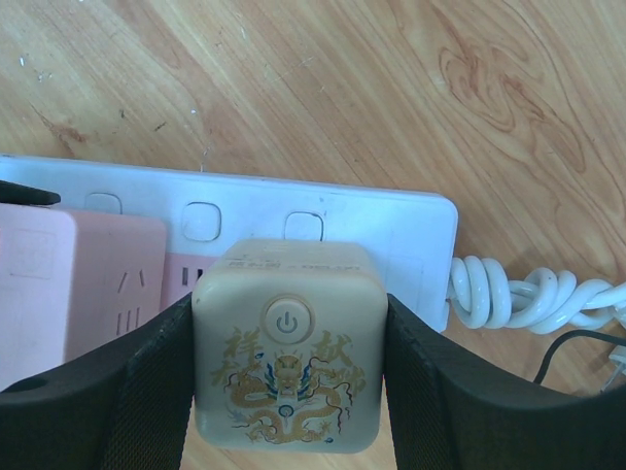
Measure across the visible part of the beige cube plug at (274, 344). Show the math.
Physical size ≈ 5.3 cm
Opposite edges: (195, 342), (382, 349)
Size in pixels = √((382 − 195)² + (349 − 342)²) = 187 px
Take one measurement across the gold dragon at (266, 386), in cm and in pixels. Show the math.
Physical size ≈ 4.2 cm
Opposite edges: (212, 384), (360, 390)
Size in pixels = √((360 − 212)² + (390 − 384)²) = 148 px
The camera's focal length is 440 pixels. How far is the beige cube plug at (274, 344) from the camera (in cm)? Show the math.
Distance from the camera = focal length × physical size ÷ size in pixels = 440 × 5.3 ÷ 187 = 12.5 cm
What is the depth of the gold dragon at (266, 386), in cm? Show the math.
Distance from the camera = focal length × physical size ÷ size in pixels = 440 × 4.2 ÷ 148 = 12.5 cm
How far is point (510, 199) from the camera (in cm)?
20.1
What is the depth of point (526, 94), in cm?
19.2
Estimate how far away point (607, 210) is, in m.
0.199
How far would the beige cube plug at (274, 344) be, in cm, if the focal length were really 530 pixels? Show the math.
Distance from the camera = focal length × physical size ÷ size in pixels = 530 × 5.3 ÷ 187 = 15.0 cm
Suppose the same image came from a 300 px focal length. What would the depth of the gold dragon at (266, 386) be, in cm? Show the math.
Distance from the camera = focal length × physical size ÷ size in pixels = 300 × 4.2 ÷ 148 = 8.5 cm
